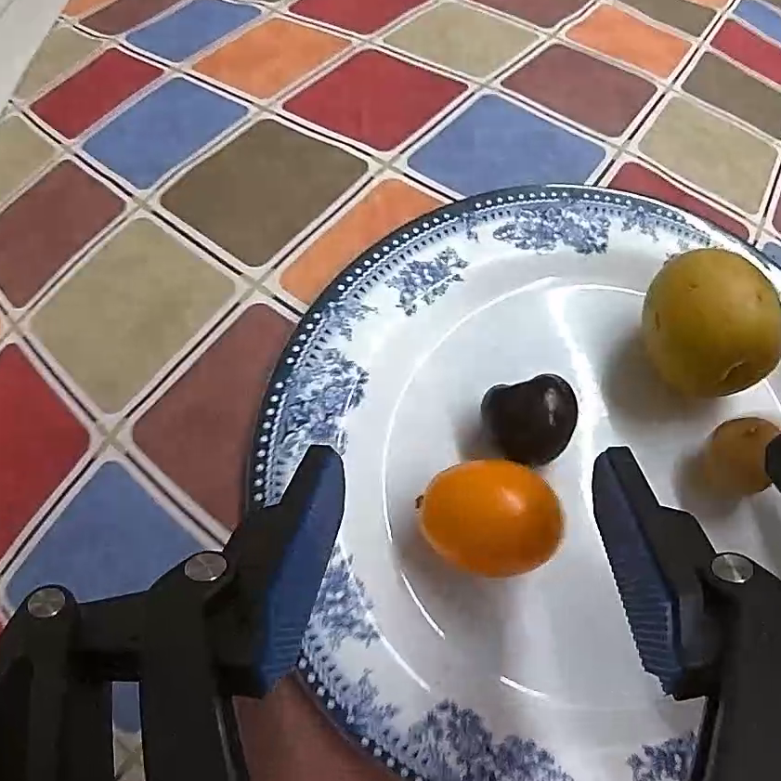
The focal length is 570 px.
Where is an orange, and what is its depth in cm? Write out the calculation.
Pixel: (487, 515)
Opposite edges: (419, 518), (562, 518)
Size in the image = 562 - 419 = 143 px
Actual size ≈ 3.6 cm
Distance = focal length · actual size / size in the image = 570 · 3.6 / 143 = 14.3 cm
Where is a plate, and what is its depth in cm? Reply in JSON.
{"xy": [513, 699], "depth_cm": 12.8}
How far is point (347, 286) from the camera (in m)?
0.184
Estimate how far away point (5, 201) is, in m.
0.208
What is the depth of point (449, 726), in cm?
11.9
